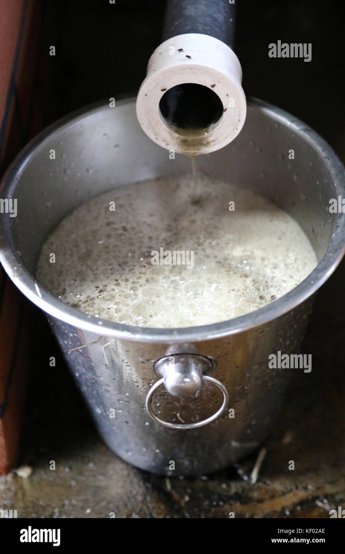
What would you say the width of the white pipe at pixel [197, 71] is in centimetres? Format: JSON Answer: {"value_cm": 6.0}
Let me know whether the pipe opening at pixel [191, 109] exceeds 5cm in width. Format: JSON Answer: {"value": false}
Checking: how far is the pipe opening at pixel [191, 109] from my camera right now in centimetres? Format: JSON Answer: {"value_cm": 54.1}
How far is the bucket handle ring at pixel [187, 424] from me, looking through this camera in centimetres? Format: JSON Answer: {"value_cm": 50.9}
